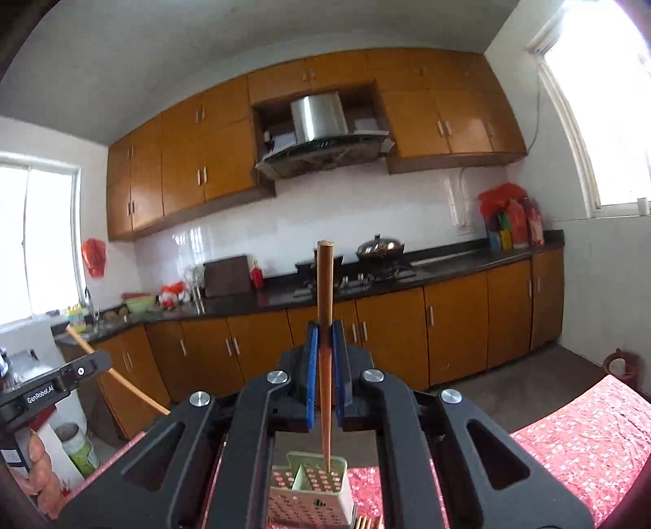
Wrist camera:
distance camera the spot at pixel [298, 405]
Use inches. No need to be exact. The camera is 3 in from the spot at pixel [298, 405].
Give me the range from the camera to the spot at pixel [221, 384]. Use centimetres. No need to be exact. That's 140 cm.
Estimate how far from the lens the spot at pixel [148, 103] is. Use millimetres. Estimated at 1563 mm.
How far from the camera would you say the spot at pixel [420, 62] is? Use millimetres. Around 1301 mm.
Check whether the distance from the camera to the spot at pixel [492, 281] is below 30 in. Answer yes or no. no
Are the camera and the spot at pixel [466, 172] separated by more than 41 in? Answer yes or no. yes
